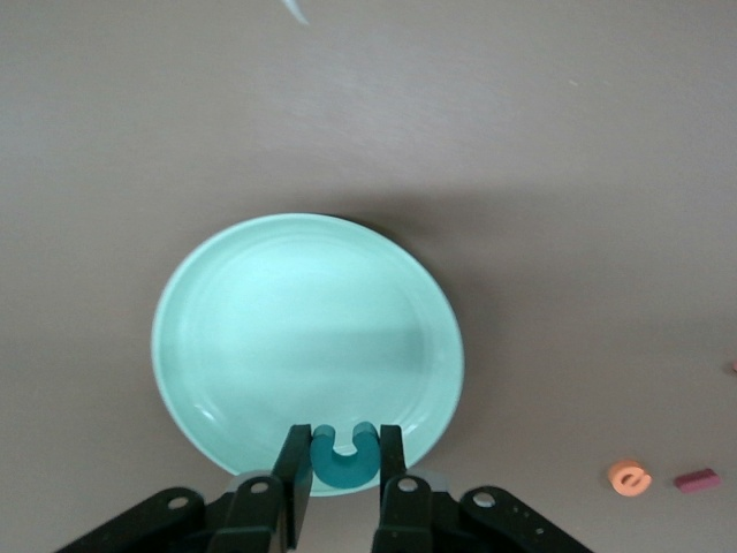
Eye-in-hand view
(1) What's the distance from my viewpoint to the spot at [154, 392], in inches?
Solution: 12.7 in or so.
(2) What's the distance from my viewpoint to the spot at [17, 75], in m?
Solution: Around 0.267 m.
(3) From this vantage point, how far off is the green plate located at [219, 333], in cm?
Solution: The camera is 29.9 cm from the green plate located at [219, 333].
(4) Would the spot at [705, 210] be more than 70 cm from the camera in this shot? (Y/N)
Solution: N.
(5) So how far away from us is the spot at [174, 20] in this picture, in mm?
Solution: That's 256 mm.
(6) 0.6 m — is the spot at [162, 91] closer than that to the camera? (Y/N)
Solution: Y.
